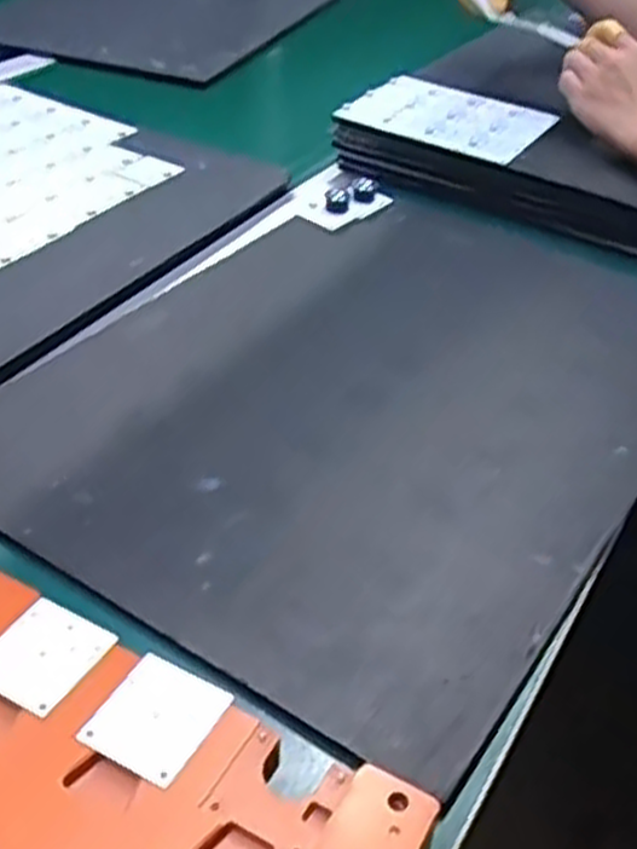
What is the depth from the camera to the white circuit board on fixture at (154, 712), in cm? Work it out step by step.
Edges: (188, 672), (117, 764)
True size parallel to the image plane ≈ 4.8 cm
Size in pixels = √((188 − 117)² + (764 − 672)²) = 116 px
Focal length ≈ 950 px
Distance from the camera = focal length × true size ÷ size in pixels = 950 × 4.8 ÷ 116 = 39.3 cm
